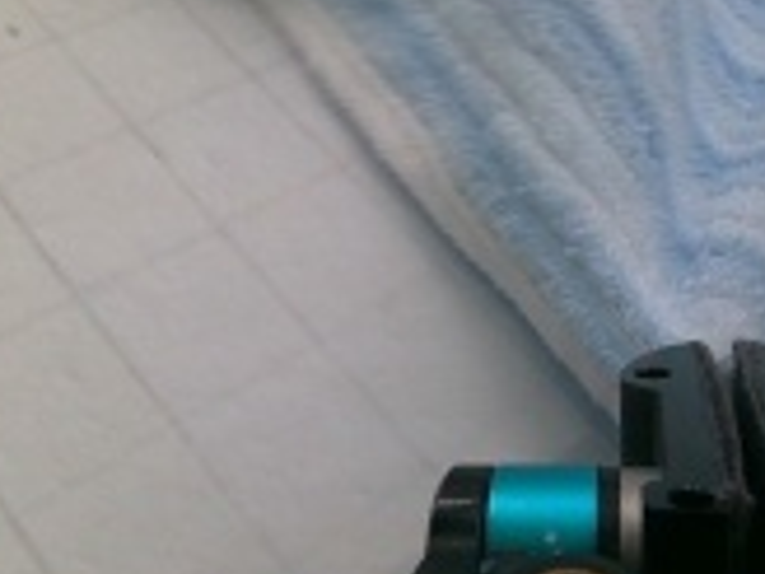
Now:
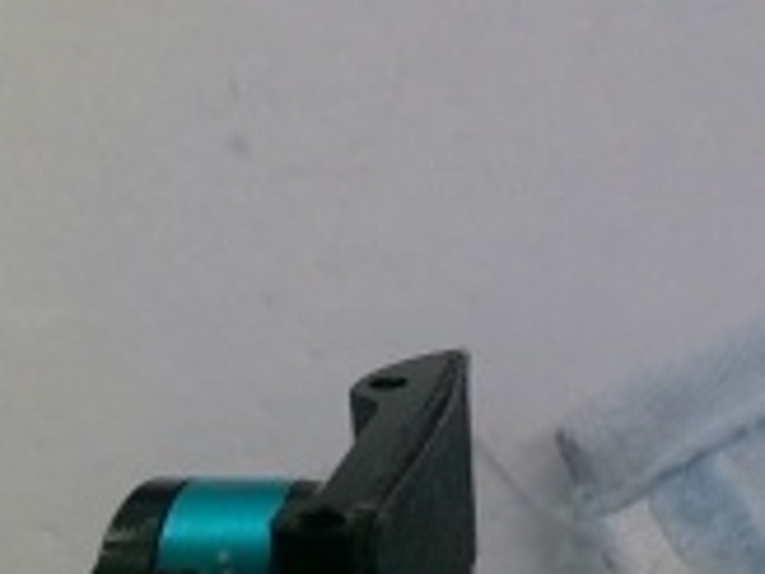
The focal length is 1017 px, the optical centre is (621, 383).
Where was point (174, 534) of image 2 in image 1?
on the gripper
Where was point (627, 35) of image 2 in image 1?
out of view
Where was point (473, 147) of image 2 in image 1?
out of view
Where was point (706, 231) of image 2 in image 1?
out of view
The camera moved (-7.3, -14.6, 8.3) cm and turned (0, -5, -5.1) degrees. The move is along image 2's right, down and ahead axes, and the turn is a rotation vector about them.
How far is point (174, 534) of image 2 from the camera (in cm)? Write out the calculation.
Same point in image 1: it moves with the camera, so can't triangulate
Depth by eye ≈ 7.5 cm
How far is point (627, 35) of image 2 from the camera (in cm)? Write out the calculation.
Same point in image 1: out of view, so can't triangulate
Depth by eye ≈ 17.4 cm
